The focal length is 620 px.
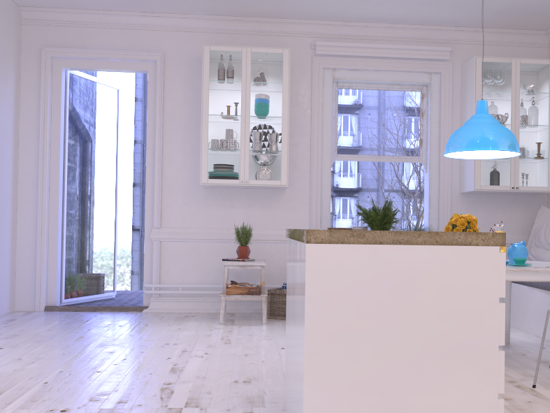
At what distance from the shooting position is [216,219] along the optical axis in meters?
6.20

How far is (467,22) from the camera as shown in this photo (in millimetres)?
6153

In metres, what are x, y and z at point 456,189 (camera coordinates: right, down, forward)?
(1.86, -0.17, 6.30)

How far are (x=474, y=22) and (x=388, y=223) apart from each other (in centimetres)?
227

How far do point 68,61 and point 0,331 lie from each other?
108 inches

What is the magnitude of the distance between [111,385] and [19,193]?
3.43m

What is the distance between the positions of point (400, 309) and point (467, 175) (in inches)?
175

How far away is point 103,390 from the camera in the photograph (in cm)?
319

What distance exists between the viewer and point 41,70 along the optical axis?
20.1ft

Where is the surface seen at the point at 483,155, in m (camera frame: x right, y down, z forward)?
(1.64, -0.40, 4.80)

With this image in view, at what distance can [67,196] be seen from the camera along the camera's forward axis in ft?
21.2

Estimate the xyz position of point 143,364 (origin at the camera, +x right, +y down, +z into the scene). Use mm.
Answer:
(-798, 962, 3804)

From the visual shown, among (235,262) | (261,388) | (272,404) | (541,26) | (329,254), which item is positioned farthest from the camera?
(541,26)

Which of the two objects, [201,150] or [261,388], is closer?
[261,388]

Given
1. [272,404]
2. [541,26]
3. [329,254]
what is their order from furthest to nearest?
[541,26], [272,404], [329,254]

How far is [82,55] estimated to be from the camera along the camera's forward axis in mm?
6189

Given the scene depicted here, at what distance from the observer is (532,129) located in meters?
5.95

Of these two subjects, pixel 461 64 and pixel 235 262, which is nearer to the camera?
pixel 235 262

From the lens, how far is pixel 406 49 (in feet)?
20.5

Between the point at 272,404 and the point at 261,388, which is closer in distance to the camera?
the point at 272,404

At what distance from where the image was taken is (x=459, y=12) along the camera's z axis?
5885 millimetres

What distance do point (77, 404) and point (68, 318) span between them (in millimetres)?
2877

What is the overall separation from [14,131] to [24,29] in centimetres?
102
